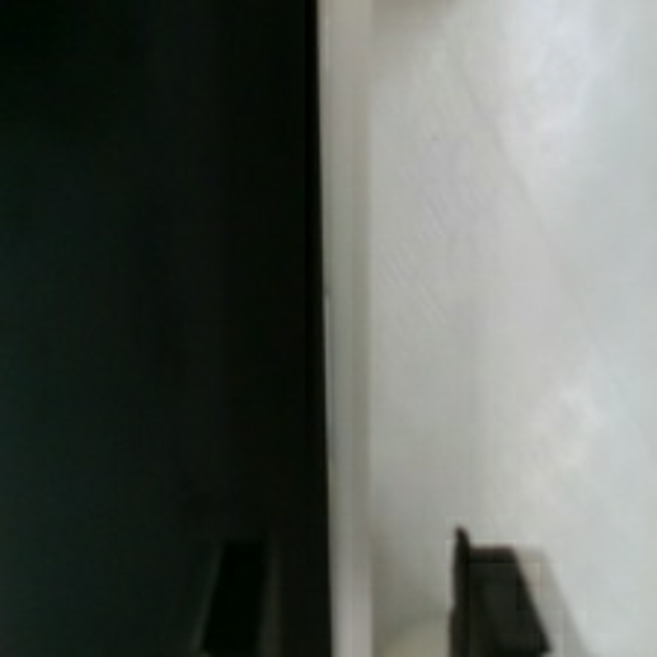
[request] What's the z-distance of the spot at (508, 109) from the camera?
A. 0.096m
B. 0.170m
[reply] A. 0.096m
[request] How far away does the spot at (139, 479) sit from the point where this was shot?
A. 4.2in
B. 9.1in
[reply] A. 4.2in
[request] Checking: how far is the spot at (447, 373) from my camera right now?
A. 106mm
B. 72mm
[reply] A. 106mm
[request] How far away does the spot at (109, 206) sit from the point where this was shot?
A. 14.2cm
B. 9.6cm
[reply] B. 9.6cm
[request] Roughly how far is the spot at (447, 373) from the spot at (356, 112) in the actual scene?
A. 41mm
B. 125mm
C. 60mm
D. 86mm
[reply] A. 41mm
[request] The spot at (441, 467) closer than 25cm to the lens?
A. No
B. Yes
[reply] B. Yes
